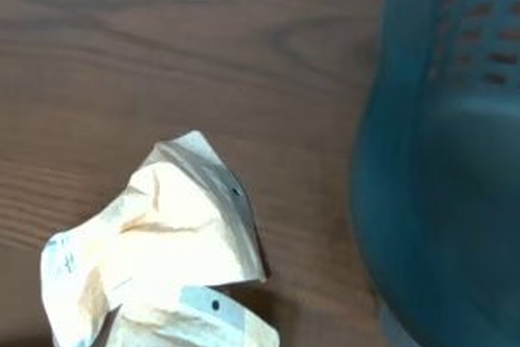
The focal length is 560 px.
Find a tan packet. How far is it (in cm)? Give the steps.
Location: (170, 237)
Endpoints: (42, 289), (244, 195)
Apparent size = sqrt((244 - 42)^2 + (289 - 195)^2) = 223 px
Physical size: about 17.7 cm
Distance = focal length * physical size / apparent size = 560 * 17.7 / 223 = 44.4 cm
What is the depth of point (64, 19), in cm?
56.9
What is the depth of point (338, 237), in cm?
45.2
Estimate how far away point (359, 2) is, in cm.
52.7
